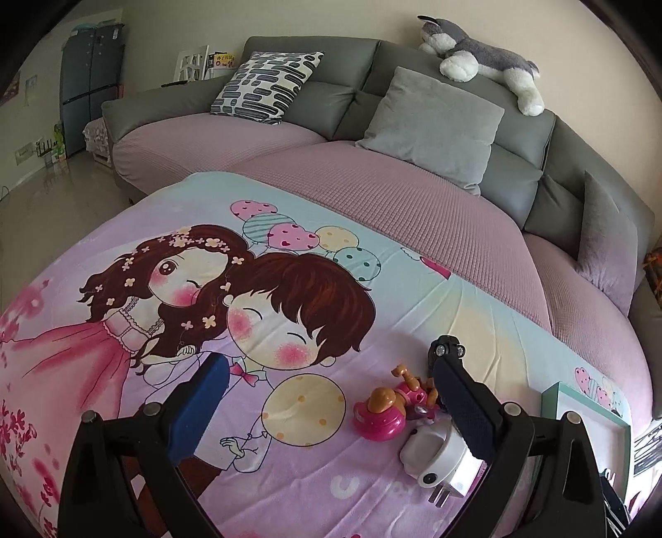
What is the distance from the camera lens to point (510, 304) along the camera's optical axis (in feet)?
1.158

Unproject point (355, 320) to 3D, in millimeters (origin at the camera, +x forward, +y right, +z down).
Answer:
(245, 25, 35)

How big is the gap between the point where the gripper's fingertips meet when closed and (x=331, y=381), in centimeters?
8.5

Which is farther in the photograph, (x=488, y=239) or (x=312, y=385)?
(x=488, y=239)

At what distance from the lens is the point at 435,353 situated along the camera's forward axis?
0.691ft

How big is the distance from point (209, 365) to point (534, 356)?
37.4 cm

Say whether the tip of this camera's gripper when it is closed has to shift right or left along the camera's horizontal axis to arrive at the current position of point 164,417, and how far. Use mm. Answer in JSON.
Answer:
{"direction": "left", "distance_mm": 54}

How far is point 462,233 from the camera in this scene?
1.472ft

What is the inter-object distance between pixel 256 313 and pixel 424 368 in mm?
168

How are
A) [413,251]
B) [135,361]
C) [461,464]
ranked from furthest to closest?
[413,251]
[135,361]
[461,464]

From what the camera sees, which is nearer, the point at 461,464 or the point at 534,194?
the point at 461,464

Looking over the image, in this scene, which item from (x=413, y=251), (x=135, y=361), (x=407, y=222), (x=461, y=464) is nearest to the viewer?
(x=461, y=464)

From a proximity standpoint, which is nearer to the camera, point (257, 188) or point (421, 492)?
point (421, 492)

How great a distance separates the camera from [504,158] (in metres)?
0.658

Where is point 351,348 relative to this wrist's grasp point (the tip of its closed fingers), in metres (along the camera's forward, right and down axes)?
(0.094, 0.019, 0.022)

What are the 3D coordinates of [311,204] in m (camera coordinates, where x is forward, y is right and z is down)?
(0.400, -0.030, -0.132)

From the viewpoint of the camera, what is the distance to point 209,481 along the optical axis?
4.88 inches

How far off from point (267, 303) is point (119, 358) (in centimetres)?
15.6

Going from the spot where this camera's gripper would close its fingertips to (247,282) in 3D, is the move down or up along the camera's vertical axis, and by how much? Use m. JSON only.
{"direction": "up", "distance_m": 0.037}

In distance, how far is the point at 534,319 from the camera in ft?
1.142

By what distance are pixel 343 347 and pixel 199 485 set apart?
0.169 meters

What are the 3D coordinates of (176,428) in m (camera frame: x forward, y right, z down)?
(0.060, -0.048, 0.045)

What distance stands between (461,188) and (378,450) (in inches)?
28.29

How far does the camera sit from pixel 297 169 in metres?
0.508

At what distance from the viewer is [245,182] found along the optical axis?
0.409 metres

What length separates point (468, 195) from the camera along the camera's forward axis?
617 millimetres

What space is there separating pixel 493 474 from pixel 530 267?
605 millimetres
